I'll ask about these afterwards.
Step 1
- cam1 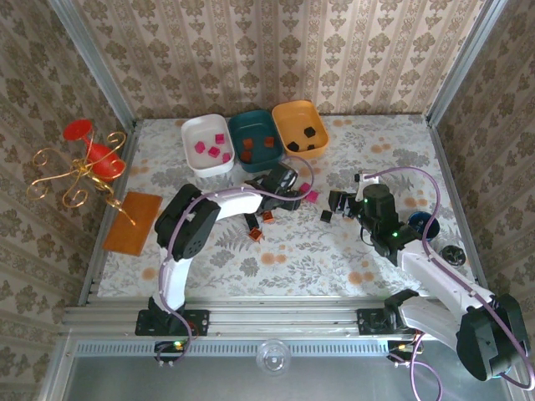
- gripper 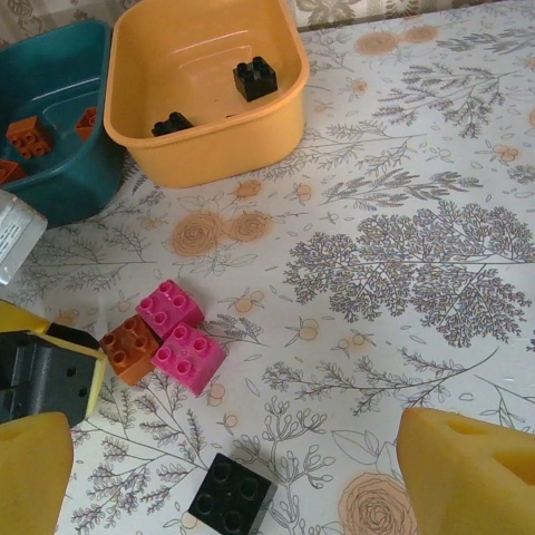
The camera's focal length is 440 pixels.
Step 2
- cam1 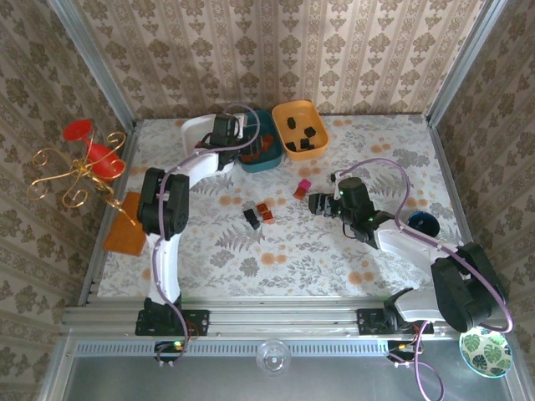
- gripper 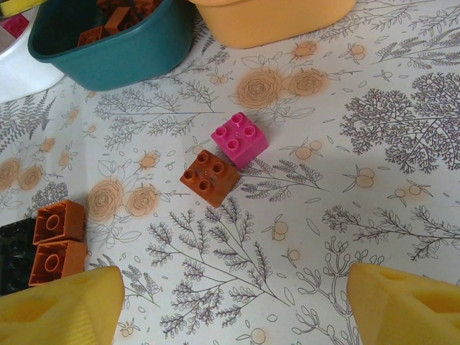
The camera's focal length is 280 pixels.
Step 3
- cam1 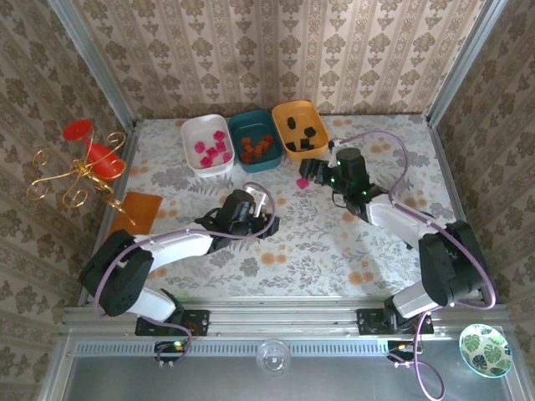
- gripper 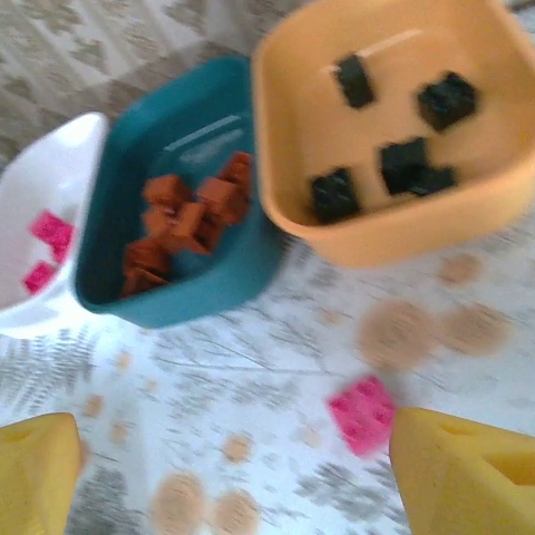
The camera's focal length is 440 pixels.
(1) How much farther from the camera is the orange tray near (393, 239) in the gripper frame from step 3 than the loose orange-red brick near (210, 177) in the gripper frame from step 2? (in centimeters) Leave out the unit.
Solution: 4.2
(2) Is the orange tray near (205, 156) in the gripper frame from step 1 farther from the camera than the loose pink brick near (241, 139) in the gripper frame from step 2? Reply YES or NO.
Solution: YES
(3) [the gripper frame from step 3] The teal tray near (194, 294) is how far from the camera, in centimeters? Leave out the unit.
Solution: 28.9
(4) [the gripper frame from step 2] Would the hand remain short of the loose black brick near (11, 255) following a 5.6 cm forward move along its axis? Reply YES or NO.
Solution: YES
